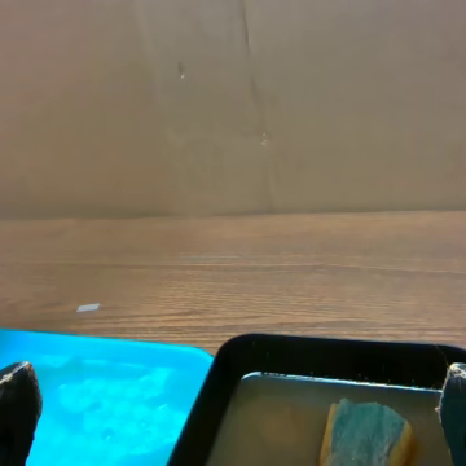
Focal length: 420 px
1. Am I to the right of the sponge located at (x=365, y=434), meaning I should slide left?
No
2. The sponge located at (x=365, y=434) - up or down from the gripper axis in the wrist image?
Down
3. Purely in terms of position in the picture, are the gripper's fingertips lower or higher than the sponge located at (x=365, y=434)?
Higher
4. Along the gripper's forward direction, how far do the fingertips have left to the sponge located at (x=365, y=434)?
108mm
